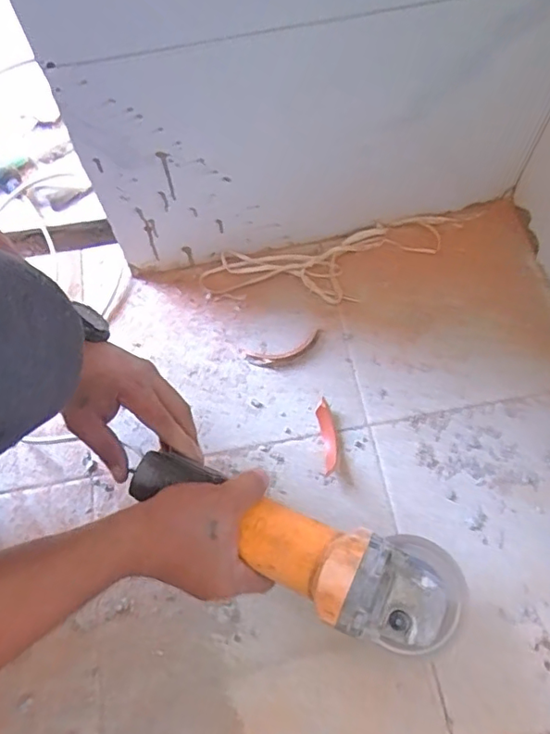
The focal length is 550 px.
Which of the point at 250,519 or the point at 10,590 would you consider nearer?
the point at 10,590

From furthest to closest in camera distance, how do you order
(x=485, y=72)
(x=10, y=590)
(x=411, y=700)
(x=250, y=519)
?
(x=485, y=72) → (x=411, y=700) → (x=250, y=519) → (x=10, y=590)

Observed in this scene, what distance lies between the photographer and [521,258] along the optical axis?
691 millimetres

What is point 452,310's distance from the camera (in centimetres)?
66.5

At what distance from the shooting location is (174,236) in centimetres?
64.3

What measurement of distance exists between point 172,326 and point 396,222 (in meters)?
0.314

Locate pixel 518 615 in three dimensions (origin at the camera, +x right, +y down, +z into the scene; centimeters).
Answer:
(22.9, 23.4, 51.9)

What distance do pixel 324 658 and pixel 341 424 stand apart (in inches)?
8.95

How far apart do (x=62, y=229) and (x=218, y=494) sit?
1.568 feet

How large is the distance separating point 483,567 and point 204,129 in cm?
49.9

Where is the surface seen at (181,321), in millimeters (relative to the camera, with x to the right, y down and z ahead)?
(-113, -55, 665)

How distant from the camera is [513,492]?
568 mm

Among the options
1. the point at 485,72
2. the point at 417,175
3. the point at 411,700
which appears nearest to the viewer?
the point at 411,700

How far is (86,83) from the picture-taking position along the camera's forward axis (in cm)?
45.3

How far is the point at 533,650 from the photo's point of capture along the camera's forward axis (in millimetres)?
508

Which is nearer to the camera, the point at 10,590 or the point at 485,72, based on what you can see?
the point at 10,590

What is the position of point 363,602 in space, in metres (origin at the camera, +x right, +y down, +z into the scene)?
(0.061, 0.162, 0.380)

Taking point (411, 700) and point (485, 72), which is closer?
point (411, 700)

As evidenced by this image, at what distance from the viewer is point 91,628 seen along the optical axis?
0.522m

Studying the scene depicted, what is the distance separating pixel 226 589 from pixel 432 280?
17.84 inches

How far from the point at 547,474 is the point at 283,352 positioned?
30.8cm

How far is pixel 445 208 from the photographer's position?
712mm

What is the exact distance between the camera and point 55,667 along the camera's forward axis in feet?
1.675
